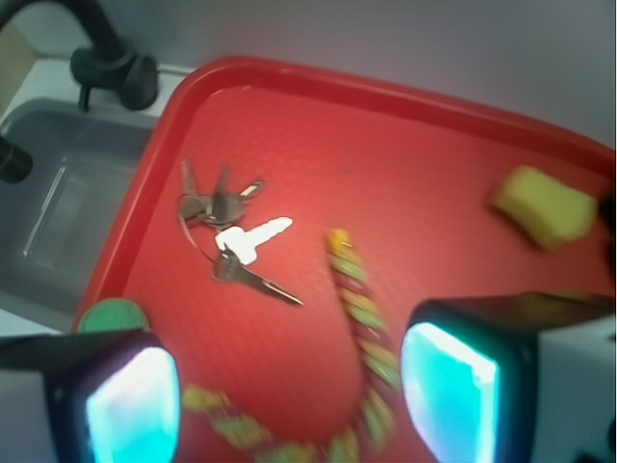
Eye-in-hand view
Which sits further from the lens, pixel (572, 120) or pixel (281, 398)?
Pixel (572, 120) is further.
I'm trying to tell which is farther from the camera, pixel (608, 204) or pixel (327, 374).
Pixel (608, 204) is further.
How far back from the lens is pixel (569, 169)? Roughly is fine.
About 232 millimetres from the camera.
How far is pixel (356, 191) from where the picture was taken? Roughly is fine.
Roughly 229 millimetres.
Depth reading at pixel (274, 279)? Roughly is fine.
Looks like 211 millimetres.
